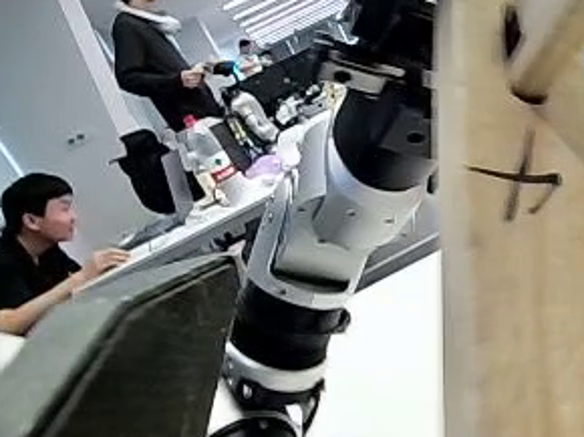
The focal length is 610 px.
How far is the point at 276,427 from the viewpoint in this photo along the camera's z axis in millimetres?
354

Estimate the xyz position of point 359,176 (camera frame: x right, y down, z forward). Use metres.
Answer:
(0.031, -0.019, 0.276)

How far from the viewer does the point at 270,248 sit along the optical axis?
328mm

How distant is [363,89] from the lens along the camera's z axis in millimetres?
237

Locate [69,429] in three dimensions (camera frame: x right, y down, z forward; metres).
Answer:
(-0.021, 0.021, 0.064)

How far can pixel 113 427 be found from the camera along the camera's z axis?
0.068 meters

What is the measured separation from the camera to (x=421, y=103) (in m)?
0.236

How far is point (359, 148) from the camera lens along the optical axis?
0.267 meters

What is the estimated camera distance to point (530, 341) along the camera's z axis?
12.8 cm

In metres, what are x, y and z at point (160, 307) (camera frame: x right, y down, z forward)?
(-0.015, 0.010, 0.076)

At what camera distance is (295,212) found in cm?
30.8

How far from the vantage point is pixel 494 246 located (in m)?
0.137
